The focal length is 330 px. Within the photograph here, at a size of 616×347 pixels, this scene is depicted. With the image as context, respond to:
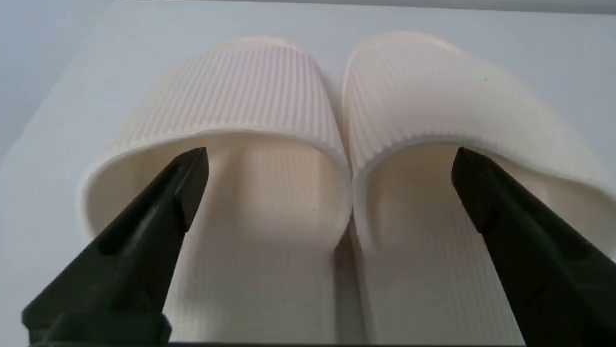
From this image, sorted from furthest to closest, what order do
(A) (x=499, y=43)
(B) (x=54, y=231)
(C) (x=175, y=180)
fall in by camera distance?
1. (A) (x=499, y=43)
2. (B) (x=54, y=231)
3. (C) (x=175, y=180)

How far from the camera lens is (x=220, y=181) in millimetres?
147

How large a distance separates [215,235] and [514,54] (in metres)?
0.217

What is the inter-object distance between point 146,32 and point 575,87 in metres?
0.285

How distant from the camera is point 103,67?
0.213 meters

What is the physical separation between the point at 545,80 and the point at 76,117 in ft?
0.928

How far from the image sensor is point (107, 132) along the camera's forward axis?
18.3 centimetres

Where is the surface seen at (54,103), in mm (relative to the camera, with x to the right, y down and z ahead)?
(-153, -42, 196)

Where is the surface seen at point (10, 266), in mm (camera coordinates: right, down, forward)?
(-129, 41, 142)

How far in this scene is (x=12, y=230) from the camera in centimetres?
15.1

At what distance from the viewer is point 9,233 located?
0.494 feet

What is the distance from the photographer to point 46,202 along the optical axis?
0.521 feet

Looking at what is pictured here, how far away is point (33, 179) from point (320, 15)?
0.665 feet

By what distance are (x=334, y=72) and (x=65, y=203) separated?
16.3 cm

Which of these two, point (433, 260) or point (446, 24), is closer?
point (433, 260)

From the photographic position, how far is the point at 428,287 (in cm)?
13.1

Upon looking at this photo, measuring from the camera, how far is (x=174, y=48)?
0.729 ft

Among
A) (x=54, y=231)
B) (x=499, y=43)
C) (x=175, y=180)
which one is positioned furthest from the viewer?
(x=499, y=43)

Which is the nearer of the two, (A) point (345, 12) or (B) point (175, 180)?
(B) point (175, 180)

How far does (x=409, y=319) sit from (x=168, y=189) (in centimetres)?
10.0

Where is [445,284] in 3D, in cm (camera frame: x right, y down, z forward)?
(5.5, 4.5, 13.1)

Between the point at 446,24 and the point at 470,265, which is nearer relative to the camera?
the point at 470,265

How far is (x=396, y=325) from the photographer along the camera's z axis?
125 mm
